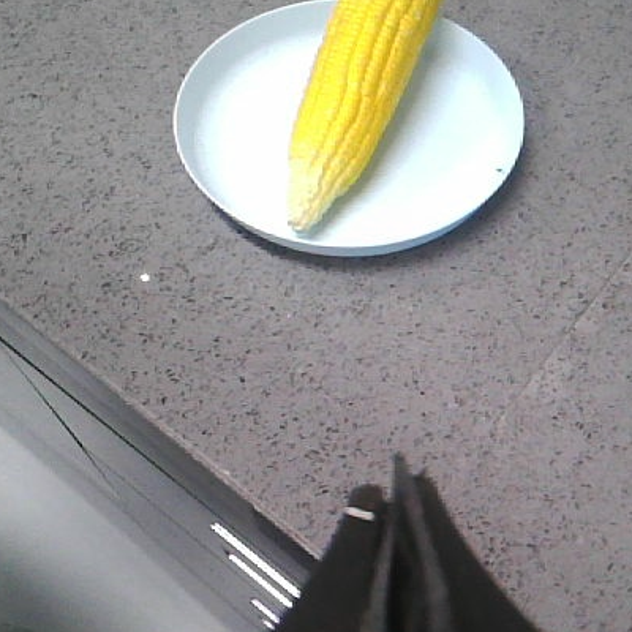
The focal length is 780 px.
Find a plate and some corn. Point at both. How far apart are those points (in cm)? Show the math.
Plate: pixel (452, 141), depth ≈ 42.4 cm
Corn: pixel (384, 8), depth ≈ 39.8 cm
Offset in the image plane ≈ 7.1 cm
Depth offset = 42.4 - 39.8 = 2.6 cm
Distance = sqrt(offset in the image plane^2 + depth offset^2) = sqrt(7.1^2 + 2.6^2) = 7.6 cm
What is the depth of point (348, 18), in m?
0.40
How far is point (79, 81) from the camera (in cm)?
44.8
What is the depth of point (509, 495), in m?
0.32
